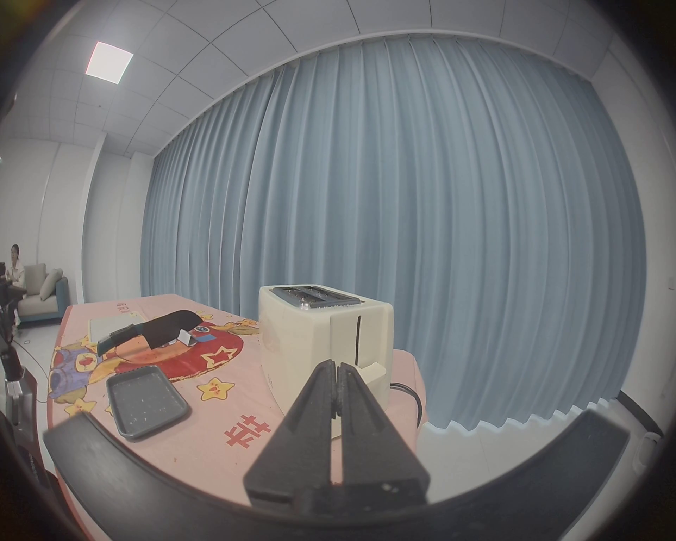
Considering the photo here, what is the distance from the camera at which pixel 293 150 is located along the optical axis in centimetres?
110.7

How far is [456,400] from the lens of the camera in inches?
31.48

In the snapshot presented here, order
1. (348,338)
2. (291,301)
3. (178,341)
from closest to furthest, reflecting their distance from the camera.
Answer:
1. (348,338)
2. (291,301)
3. (178,341)

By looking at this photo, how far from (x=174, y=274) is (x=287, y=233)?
5.659ft

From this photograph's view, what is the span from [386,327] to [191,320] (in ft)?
1.586

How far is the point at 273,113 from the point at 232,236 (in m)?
1.051

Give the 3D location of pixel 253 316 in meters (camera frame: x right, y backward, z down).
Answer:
(-0.606, -1.229, 0.333)

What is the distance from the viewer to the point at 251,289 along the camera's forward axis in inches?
47.84

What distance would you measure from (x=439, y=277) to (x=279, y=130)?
1.426 metres

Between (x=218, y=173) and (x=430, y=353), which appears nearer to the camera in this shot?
(x=430, y=353)

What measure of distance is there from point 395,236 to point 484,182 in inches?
22.44

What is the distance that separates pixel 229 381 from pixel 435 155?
1194 millimetres

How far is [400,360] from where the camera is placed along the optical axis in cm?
36.7

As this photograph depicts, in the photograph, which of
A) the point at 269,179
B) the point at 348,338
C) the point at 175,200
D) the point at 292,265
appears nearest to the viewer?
the point at 348,338

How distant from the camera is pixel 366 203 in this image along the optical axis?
3.081 ft

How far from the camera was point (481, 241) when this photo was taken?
0.756 meters

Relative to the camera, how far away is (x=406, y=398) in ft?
0.807

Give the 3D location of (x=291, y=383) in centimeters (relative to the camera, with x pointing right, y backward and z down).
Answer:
(-5.0, -17.7, 12.4)

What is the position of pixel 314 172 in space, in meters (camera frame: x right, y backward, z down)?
(-0.140, -1.040, -0.604)

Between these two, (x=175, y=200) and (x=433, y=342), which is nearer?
(x=433, y=342)

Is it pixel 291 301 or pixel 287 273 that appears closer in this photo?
pixel 291 301

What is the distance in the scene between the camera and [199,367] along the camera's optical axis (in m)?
0.274

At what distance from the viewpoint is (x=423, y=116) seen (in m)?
0.808
